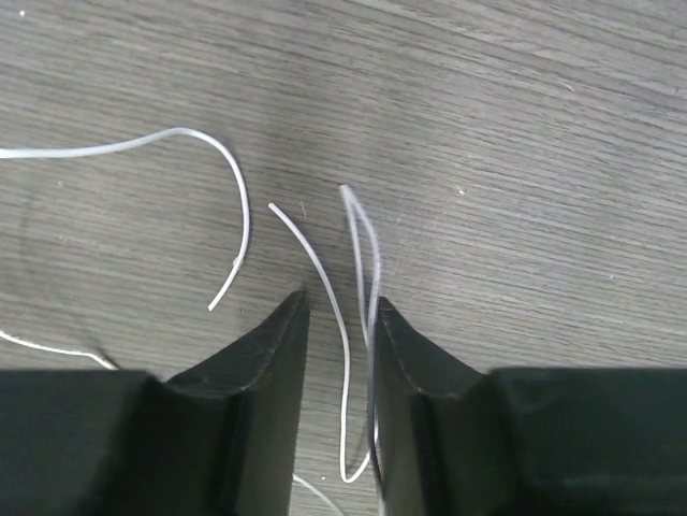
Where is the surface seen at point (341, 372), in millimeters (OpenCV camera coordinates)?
(-1, 44, 160)

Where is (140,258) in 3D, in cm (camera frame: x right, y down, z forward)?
(-7.0, 0.0, 14.2)

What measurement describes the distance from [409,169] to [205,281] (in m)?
0.08

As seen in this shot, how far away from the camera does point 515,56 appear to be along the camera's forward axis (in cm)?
13.6

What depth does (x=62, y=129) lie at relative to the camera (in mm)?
130

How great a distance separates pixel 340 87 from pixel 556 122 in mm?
75

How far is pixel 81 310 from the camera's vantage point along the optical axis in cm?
14.5

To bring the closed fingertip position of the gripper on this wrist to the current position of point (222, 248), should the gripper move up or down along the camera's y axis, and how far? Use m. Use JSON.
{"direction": "up", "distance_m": 0.021}

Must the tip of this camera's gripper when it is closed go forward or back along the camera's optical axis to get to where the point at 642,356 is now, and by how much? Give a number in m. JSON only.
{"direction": "forward", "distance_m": 0.020}

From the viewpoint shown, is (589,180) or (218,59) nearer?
(218,59)

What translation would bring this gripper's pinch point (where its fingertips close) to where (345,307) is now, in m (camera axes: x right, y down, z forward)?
(0.003, 0.000, 0.004)

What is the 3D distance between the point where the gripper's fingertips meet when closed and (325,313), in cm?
0.6

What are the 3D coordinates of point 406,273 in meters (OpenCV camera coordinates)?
(0.022, 0.006, 0.152)

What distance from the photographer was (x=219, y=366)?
83mm

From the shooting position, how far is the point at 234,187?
13.9cm

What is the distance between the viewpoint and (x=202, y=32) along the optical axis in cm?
12.7

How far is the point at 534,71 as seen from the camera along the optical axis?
0.14m

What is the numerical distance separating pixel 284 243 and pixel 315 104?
0.153ft

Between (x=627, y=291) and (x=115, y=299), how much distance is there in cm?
19.0

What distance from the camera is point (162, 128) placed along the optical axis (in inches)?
5.22

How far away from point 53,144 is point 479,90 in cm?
13.8

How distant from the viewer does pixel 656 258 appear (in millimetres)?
159

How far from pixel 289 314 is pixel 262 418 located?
0.06 meters

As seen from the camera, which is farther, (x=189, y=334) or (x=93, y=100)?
(x=189, y=334)
